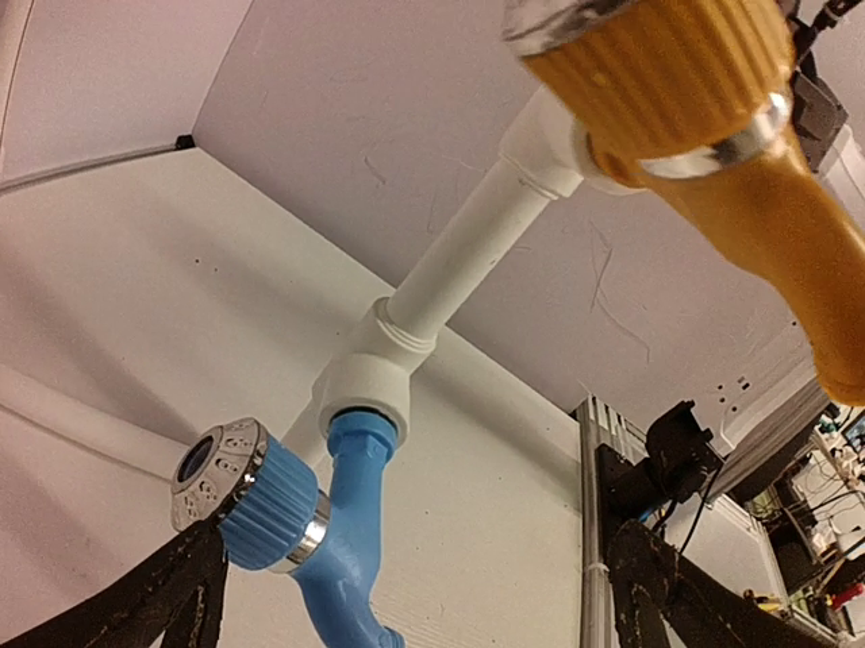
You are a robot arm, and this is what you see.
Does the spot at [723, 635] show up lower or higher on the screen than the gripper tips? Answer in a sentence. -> The spot at [723, 635] is lower in the photo.
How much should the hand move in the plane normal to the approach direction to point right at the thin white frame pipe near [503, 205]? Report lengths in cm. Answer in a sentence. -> It's 2.9 centimetres to the right and 5.3 centimetres up in the gripper's frame.
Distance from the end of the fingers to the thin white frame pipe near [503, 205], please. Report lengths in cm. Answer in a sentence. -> The Euclidean distance from the gripper fingertips to the thin white frame pipe near [503, 205] is 11.8 centimetres.
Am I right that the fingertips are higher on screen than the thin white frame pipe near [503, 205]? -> No.
